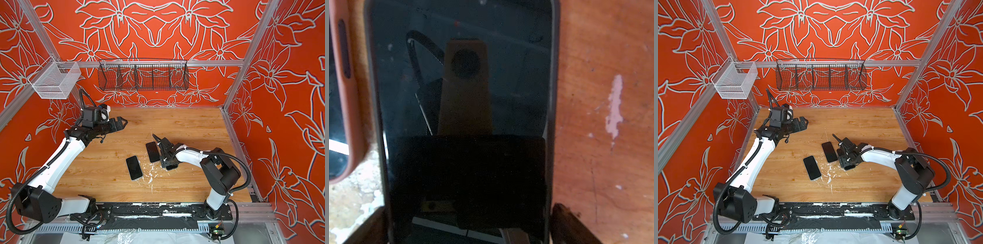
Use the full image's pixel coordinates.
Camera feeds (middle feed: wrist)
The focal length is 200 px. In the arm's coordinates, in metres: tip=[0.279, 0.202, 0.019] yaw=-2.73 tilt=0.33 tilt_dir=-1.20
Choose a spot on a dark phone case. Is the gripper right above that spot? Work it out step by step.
Dark phone case: at (461, 69)
Going straight down, the gripper lands at: (469, 214)
Gap right in the picture ≈ -0.002 m
Gap up in the picture ≈ 0.064 m
Picture right, in the arm's axes = (cos(yaw), sin(yaw)) = (cos(-2.73), sin(-2.73)) = (-0.916, -0.400)
Picture up, in the arm's axes = (-sin(yaw), cos(yaw)) = (0.400, -0.916)
Move = gap right · picture right + gap up · picture up = -0.002 · (-0.916, -0.400) + 0.064 · (0.400, -0.916) = (0.027, -0.058) m
New position = tip + move = (0.279, 0.202) + (0.027, -0.058) = (0.306, 0.144) m
Distance to move = √(0.027² + (-0.058)²) = 0.064 m
Lined up (within 0.02 m)? 0.064 ≥ 0.02, so no
